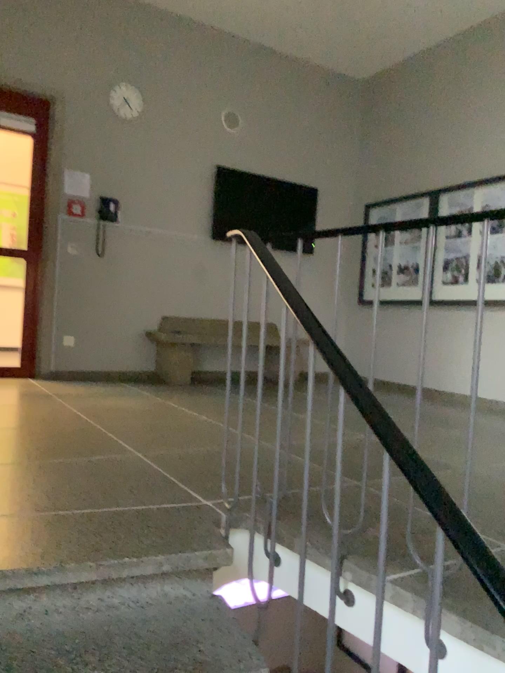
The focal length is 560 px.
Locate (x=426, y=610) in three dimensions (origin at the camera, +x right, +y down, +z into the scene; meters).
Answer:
(0.26, 0.43, 0.84)

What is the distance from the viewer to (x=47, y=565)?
4.66 ft

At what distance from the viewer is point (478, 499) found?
1.92 metres

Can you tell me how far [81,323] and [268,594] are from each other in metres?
3.87

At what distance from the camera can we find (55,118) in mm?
4816

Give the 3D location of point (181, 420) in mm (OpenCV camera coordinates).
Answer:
(-417, 546, 3322)

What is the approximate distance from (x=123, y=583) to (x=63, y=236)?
3906 mm

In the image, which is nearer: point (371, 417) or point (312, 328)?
point (371, 417)

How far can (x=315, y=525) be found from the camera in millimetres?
1919

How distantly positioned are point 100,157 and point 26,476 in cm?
363

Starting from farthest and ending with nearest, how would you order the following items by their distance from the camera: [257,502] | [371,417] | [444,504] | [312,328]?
[257,502] → [312,328] → [371,417] → [444,504]

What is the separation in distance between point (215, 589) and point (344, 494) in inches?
25.1

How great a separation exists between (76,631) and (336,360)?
0.96 metres

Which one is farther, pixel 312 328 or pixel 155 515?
pixel 155 515

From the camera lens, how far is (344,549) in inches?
66.5

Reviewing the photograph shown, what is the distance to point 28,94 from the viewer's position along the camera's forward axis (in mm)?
4754

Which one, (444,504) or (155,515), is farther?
(155,515)

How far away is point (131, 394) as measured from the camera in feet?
13.7

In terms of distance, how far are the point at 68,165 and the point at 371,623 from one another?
4.48 meters

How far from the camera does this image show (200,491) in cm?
203

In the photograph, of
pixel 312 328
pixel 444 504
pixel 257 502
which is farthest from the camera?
pixel 257 502

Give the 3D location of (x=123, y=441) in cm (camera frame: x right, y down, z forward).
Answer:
(-62, 54, 268)

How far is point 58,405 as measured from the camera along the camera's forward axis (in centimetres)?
348
